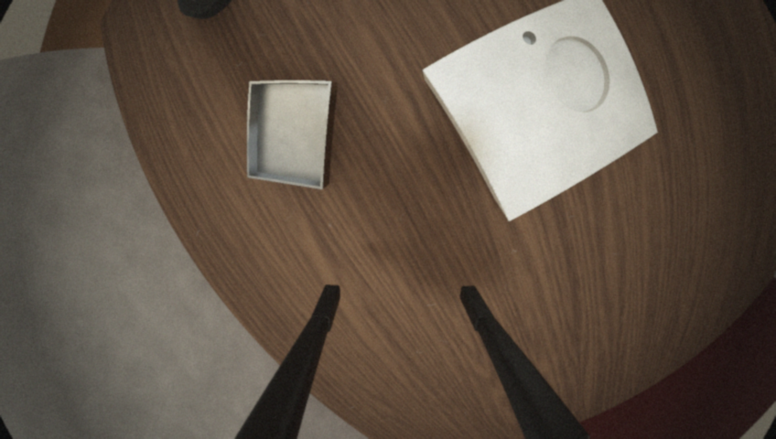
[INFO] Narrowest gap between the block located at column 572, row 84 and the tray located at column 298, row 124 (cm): 7
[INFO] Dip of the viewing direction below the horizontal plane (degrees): 66
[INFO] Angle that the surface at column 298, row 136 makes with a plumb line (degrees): 90
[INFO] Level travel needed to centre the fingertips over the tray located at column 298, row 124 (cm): 14
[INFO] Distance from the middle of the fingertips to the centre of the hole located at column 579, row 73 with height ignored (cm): 18
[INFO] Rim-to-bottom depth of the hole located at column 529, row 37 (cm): 1
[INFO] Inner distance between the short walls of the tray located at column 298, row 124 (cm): 8
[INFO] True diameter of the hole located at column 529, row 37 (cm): 1
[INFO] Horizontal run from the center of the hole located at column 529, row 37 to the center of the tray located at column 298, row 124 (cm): 19
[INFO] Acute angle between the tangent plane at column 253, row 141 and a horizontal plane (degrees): 86
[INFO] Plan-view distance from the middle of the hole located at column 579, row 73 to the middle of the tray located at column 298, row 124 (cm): 22
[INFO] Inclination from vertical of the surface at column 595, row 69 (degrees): 90
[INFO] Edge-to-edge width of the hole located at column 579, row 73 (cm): 5
